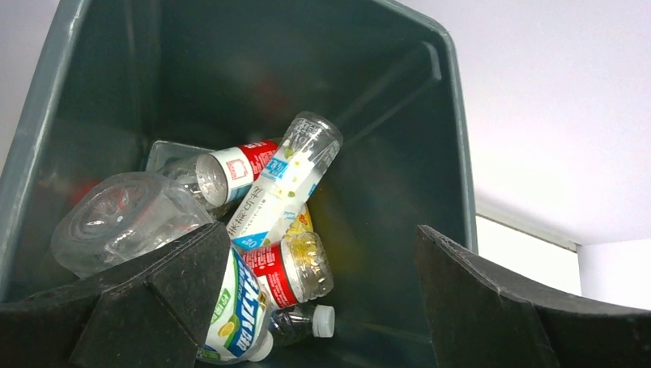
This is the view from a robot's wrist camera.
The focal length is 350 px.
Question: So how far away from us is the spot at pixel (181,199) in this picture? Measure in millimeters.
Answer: Maybe 204 millimeters.

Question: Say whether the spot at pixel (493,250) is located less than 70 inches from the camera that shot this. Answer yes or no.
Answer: yes

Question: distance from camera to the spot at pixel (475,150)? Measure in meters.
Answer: The depth is 0.600 meters.

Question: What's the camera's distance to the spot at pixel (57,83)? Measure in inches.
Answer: Depth: 6.5 inches.

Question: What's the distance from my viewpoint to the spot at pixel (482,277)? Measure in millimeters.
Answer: I'd estimate 84 millimeters.

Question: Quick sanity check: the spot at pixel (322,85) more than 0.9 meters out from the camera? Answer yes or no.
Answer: no

